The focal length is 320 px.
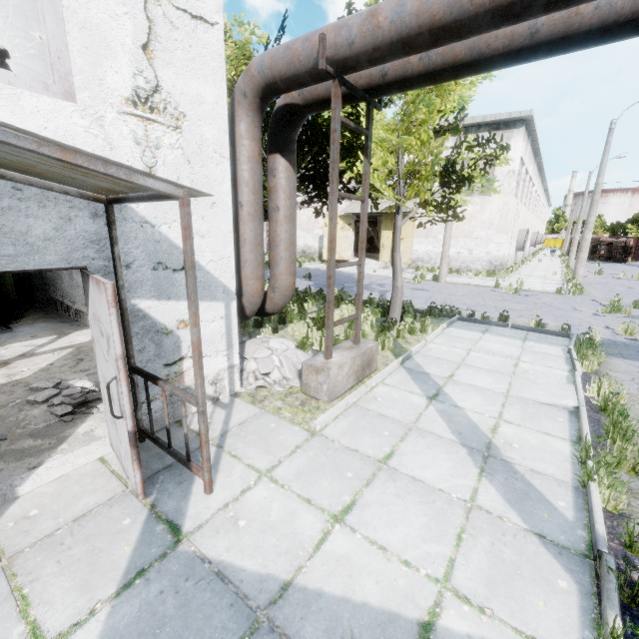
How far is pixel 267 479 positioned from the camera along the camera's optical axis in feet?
11.8

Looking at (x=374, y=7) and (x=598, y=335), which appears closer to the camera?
(x=374, y=7)

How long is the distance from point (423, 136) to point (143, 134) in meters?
5.83

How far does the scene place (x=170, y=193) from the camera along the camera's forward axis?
2.51m

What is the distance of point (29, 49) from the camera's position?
7480 millimetres

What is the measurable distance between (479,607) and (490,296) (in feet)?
48.5

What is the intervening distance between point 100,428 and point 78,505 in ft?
4.12

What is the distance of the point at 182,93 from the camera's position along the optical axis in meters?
3.96

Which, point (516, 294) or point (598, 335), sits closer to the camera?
point (598, 335)

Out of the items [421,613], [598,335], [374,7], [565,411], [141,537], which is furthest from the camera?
[598,335]

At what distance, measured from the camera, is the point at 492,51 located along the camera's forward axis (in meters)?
3.96

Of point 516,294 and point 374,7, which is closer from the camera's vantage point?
point 374,7

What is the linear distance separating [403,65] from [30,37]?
877 centimetres

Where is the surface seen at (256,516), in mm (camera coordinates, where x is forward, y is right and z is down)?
(3139, -623, 1937)

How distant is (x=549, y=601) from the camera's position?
246cm

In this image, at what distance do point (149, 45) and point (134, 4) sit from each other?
34 cm

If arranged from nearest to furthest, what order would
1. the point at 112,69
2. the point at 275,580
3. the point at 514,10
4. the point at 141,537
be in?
the point at 275,580 → the point at 141,537 → the point at 514,10 → the point at 112,69

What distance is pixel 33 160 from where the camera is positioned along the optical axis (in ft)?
7.66

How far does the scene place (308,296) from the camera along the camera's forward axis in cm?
1261

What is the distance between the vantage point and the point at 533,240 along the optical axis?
42250 millimetres

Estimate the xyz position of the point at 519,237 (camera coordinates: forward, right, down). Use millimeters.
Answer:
(28156, 17642, -7259)

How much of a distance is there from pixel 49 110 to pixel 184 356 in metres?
3.03

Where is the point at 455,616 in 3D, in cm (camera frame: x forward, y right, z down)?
(235, 100, 219)
